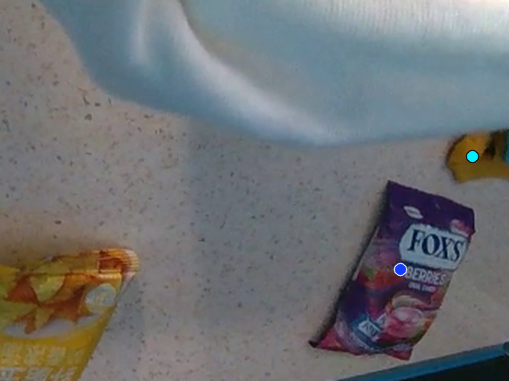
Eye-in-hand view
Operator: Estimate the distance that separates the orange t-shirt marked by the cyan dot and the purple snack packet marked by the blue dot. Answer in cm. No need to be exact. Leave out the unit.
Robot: 11
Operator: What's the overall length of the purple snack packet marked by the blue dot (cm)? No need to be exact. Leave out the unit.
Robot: 16
